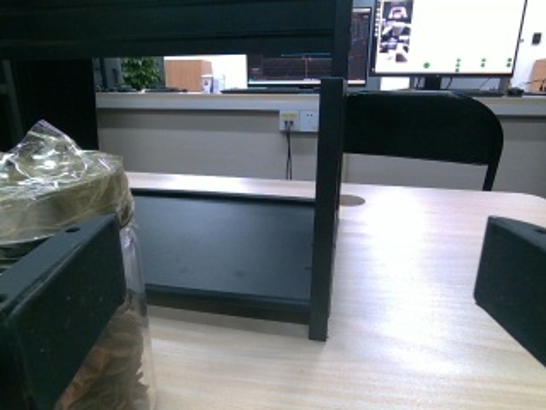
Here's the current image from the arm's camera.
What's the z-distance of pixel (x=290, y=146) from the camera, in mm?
1699 mm.
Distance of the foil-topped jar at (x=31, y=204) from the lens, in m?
0.119 m.
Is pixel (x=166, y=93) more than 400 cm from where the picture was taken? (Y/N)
N.
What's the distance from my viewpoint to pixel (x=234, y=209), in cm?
46.0 cm.
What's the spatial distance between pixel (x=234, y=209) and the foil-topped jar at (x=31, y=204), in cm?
34.2 cm.
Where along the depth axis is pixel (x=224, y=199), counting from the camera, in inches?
19.3 in.
